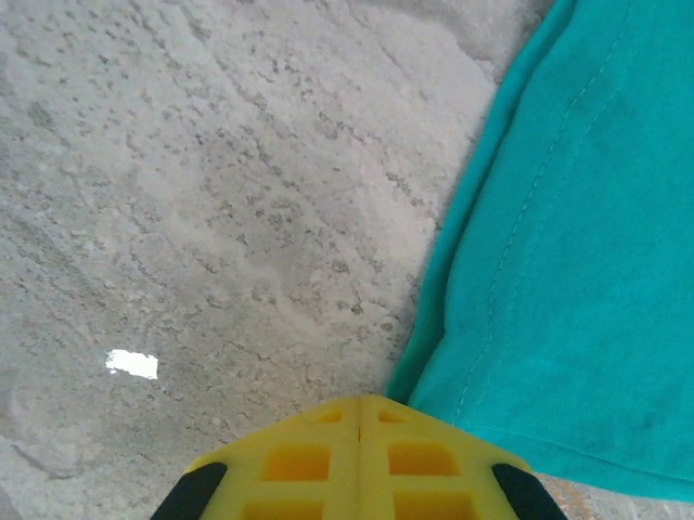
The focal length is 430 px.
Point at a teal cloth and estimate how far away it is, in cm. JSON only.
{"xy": [550, 347], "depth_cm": 10.3}
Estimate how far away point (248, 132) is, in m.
0.083
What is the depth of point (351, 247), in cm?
9.1
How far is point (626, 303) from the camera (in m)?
0.104
